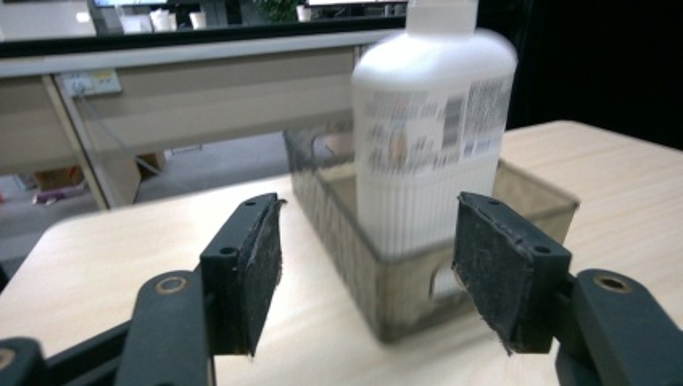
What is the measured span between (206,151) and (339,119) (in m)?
1.161

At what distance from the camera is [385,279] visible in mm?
213

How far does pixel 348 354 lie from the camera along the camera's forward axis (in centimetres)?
24.4

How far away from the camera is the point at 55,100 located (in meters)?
1.318

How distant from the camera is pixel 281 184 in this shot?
0.452 m

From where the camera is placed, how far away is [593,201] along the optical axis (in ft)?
1.276

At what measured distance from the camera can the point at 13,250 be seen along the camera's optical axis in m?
1.555

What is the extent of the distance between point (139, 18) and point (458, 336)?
175.9cm

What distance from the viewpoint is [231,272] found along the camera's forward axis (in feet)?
0.230

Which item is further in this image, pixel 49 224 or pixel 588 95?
pixel 49 224

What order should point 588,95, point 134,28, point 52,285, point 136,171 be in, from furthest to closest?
point 136,171
point 134,28
point 588,95
point 52,285

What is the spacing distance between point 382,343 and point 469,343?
0.205 feet

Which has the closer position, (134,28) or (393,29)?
(393,29)

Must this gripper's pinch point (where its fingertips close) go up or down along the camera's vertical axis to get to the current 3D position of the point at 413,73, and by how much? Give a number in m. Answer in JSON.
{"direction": "up", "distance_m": 0.071}

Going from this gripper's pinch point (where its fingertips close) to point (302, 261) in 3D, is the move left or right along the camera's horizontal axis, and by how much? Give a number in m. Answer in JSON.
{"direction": "left", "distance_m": 0.047}

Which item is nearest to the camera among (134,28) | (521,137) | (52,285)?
(52,285)

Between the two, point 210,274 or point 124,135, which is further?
point 124,135

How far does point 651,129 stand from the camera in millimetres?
1040

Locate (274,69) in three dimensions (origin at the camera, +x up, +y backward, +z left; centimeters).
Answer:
(53.7, -151.3, 29.0)

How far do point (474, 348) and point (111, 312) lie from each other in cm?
27.8

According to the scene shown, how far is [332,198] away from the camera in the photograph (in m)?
0.274

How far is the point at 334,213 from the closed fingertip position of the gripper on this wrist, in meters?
0.165

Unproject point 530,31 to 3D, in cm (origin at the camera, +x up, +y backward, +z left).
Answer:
(57.6, -122.8, -67.0)

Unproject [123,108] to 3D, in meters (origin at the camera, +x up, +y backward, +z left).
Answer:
(0.346, -1.409, 0.886)

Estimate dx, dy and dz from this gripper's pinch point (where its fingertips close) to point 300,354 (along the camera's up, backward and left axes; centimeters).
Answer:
(-10.5, -12.9, 3.8)

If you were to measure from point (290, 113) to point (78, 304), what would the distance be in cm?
141.8

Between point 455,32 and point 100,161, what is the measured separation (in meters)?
1.680
